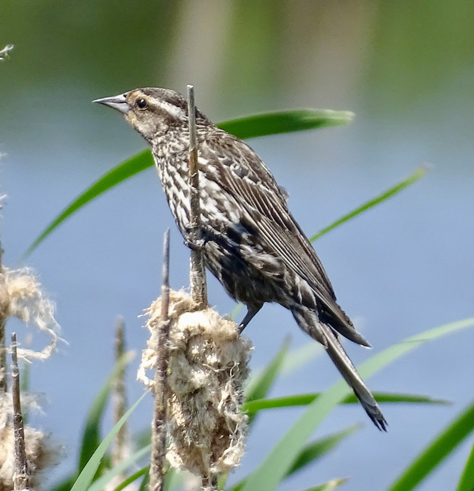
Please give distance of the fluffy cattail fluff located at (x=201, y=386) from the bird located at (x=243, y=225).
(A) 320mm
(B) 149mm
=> B
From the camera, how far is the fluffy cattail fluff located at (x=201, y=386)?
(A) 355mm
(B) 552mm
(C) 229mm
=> A
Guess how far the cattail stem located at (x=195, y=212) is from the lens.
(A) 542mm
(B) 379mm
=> B
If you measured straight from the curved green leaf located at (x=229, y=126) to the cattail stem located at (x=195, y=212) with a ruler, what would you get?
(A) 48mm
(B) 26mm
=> A
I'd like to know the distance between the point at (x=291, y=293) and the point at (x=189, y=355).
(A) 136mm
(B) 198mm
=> A
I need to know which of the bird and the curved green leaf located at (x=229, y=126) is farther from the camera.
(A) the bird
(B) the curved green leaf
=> A
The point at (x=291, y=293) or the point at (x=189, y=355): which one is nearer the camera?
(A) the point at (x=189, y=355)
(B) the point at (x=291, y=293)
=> A
